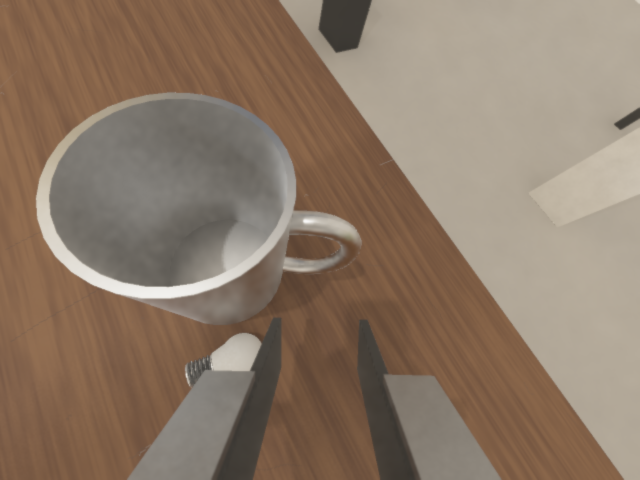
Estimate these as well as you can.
What's the distance from my viewpoint to point <385, 37>?
1733 mm
Looking at this photo, what's the depth of point <377, 147>?
248 mm
If I drew a straight line from the bulb at <226, 357> to the mug at <181, 207>, how long would it be?
89 mm
Estimate how far point <35, 246> lies from point <487, 204> in the physical scene.
1599 mm
How far is point <424, 311> to point <385, 37>?
2082 mm
Along the viewing direction, how far away is the bulb at <226, 357>?
146 mm
Could you estimate how far point <424, 311> is from the camera?
198 mm
For my depth test, please say which of the mug at <181, 207> and point <487, 204> is the farther object.
point <487, 204>
